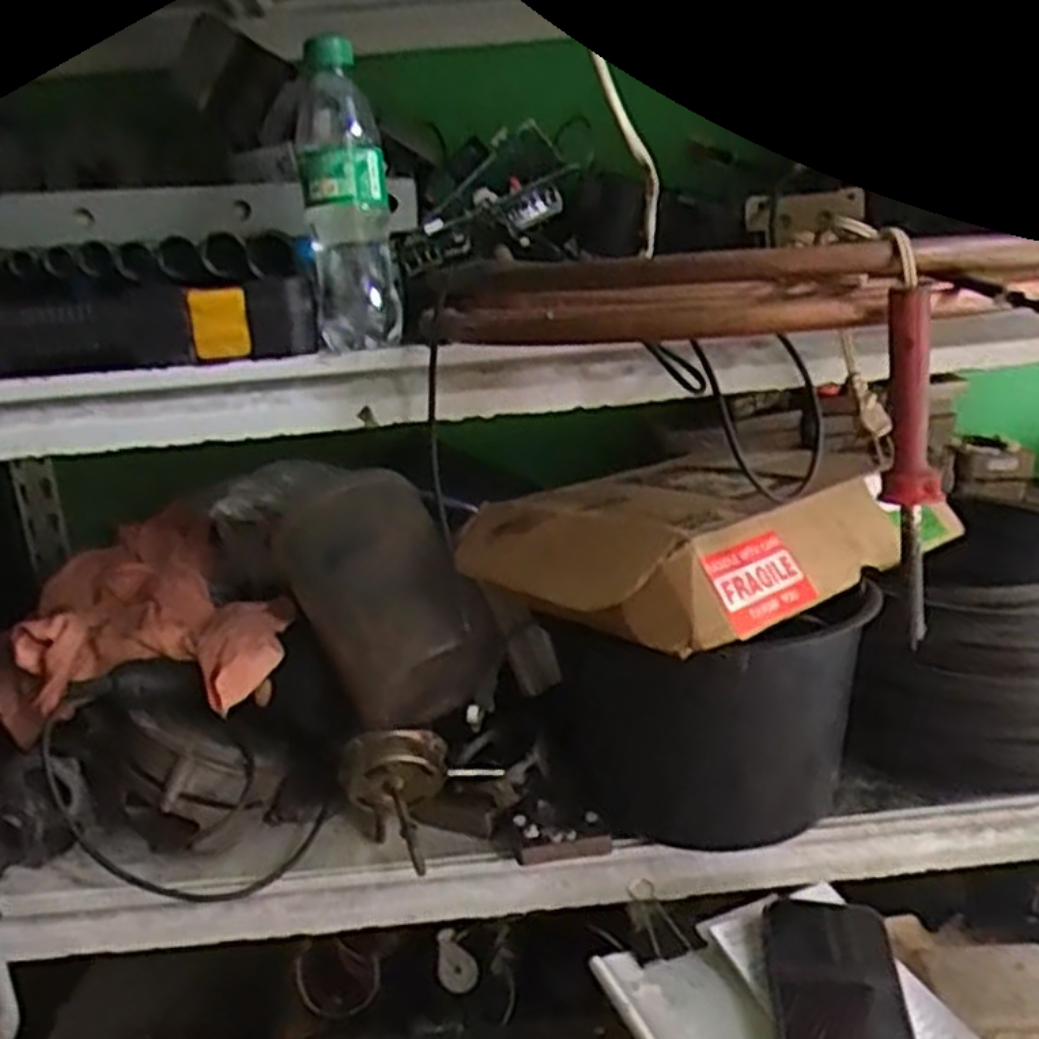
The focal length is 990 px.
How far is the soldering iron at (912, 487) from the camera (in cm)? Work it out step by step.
Opposite edges: (912, 287), (912, 648)
Physical span across the line of sight ≈ 18.2 cm
Span in the image = 648 - 287 = 361 px
Depth = focal length * physical span / span in the image = 990 * 18.2 / 361 = 49.9 cm
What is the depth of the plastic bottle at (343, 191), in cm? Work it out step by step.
Opposite edges: (323, 35), (365, 349)
Physical span across the line of sight ≈ 20.6 cm
Span in the image = sqrt((365 - 323)^2 + (349 - 35)^2) = 317 px
Depth = focal length * physical span / span in the image = 990 * 20.6 / 317 = 64.3 cm
